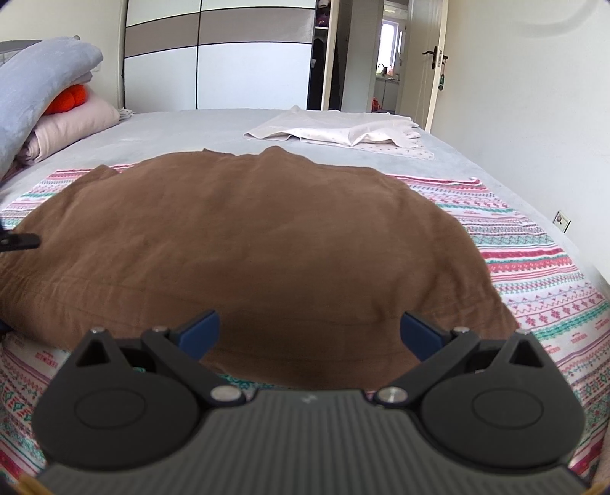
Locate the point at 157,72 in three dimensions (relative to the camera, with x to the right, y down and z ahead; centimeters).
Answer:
(-117.4, -135.7, 166.0)

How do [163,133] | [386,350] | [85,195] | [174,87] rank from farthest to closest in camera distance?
[174,87] → [163,133] → [85,195] → [386,350]

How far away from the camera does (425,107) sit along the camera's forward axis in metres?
1.78

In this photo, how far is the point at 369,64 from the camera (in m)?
3.10

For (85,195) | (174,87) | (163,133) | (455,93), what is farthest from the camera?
(174,87)

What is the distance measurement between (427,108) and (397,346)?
207.5 cm

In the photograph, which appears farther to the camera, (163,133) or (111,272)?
(163,133)

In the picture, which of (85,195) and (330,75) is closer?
(85,195)

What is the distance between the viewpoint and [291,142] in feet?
2.29

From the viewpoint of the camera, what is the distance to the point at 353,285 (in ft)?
0.69

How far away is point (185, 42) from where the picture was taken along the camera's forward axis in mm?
1552

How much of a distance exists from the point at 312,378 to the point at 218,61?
2175 mm

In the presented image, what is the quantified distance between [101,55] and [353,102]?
3.23 m

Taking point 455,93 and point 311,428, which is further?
point 455,93

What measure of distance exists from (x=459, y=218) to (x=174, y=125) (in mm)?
979

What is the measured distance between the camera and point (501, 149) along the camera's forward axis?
3.899 ft

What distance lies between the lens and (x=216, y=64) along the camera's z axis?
1.68 metres

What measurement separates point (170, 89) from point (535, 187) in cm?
245.2

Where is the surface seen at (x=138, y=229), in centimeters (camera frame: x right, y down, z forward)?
(-16.2, -1.6, 23.5)

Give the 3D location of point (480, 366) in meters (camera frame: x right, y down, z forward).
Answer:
(0.057, 0.040, 0.075)

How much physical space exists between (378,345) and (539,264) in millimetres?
328

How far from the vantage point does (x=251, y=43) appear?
1.60m

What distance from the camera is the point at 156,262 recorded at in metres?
0.20
